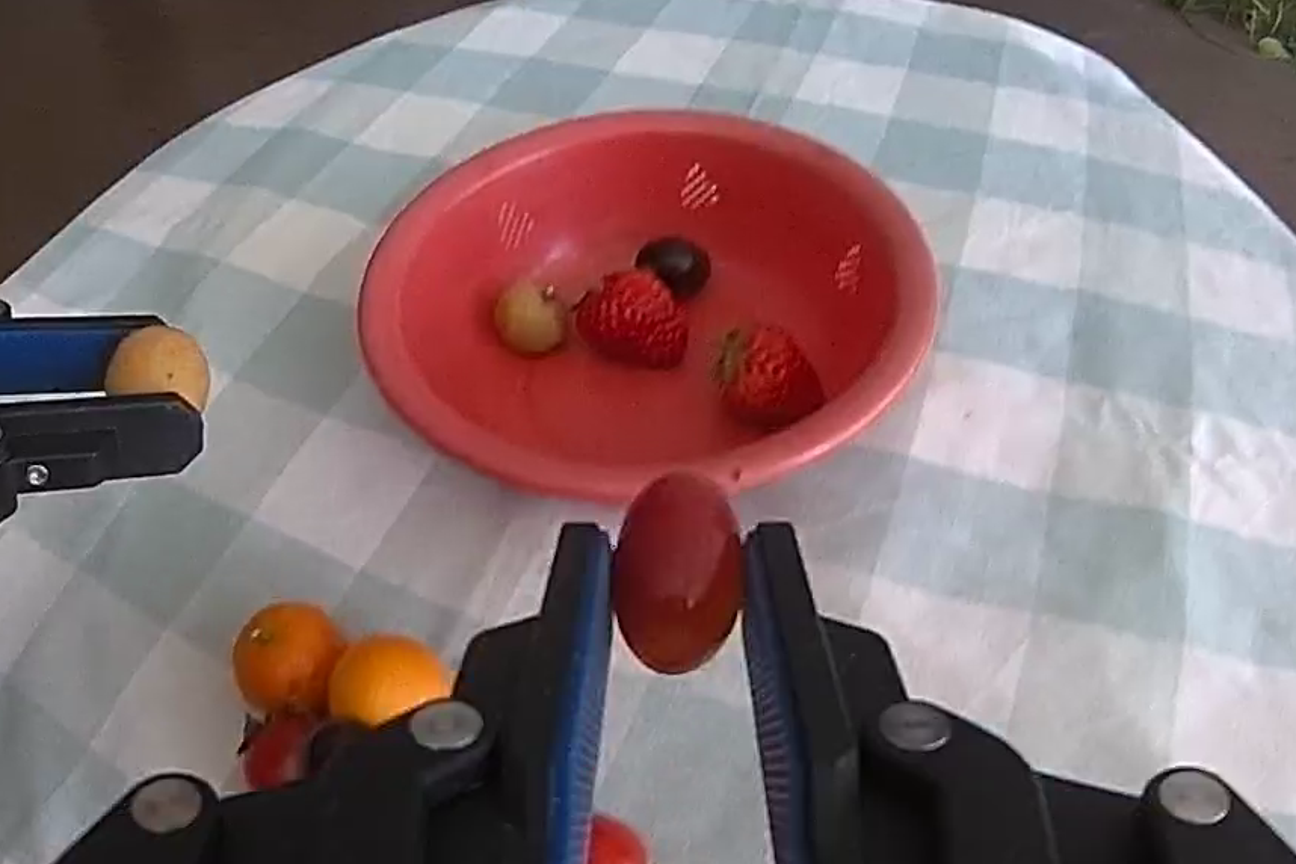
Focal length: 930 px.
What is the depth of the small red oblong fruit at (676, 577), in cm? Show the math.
True size ≈ 2.8 cm
Edge pixels: (676, 472), (676, 672)
Apparent size = 672 - 472 = 200 px
Distance from the camera = focal length × true size / apparent size = 930 × 2.8 / 200 = 13.0 cm
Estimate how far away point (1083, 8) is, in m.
1.575
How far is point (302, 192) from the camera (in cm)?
44.9
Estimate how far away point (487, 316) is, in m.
0.359
